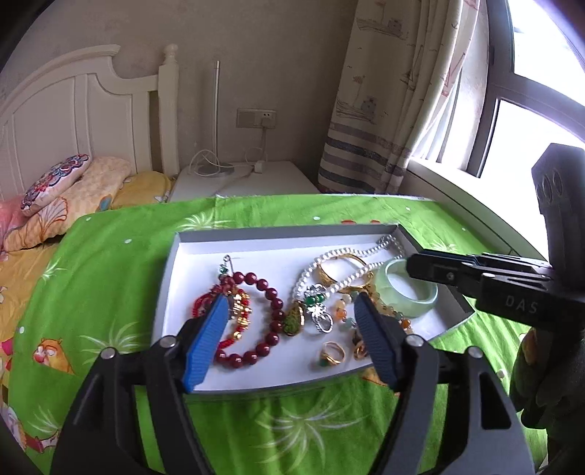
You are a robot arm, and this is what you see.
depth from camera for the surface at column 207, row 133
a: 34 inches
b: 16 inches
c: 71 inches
a
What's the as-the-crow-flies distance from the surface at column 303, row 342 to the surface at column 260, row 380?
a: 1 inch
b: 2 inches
b
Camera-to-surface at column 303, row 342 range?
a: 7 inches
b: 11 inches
a
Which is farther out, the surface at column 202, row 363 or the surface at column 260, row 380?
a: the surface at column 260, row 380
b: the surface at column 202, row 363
a
